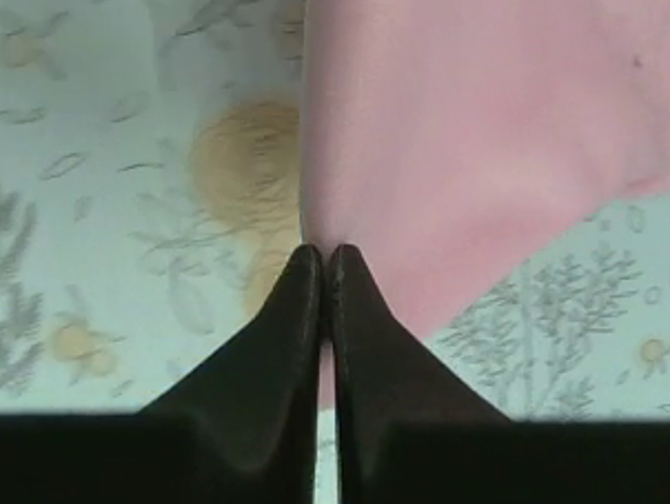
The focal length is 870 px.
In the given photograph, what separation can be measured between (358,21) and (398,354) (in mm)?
81

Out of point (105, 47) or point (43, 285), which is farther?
point (43, 285)

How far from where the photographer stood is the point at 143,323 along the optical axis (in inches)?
10.62

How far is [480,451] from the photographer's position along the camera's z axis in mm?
34

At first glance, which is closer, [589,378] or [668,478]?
[668,478]

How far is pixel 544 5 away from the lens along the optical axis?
0.231 m

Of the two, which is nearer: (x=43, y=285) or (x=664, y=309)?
(x=43, y=285)

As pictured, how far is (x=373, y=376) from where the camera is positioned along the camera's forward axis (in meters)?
0.092

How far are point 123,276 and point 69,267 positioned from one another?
0.051ft

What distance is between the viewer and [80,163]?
0.246 m

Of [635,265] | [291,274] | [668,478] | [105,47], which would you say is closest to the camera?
[668,478]

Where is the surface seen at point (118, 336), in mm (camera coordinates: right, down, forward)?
(-66, 25, 270)

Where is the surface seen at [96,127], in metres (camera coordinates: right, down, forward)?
(-0.067, -0.035, 0.243)

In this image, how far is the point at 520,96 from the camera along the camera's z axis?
23.9cm

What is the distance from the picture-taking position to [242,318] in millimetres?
277

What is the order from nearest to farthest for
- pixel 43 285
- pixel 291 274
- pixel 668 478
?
pixel 668 478 < pixel 291 274 < pixel 43 285

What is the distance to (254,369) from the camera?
0.094m

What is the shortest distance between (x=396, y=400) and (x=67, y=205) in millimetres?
186

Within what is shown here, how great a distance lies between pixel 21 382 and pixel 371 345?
196 mm

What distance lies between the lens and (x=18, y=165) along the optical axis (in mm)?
242

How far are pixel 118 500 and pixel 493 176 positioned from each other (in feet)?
0.719

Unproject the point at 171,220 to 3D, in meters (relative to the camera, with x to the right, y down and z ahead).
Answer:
(-0.048, -0.010, 0.259)

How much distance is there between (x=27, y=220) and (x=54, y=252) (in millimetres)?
12
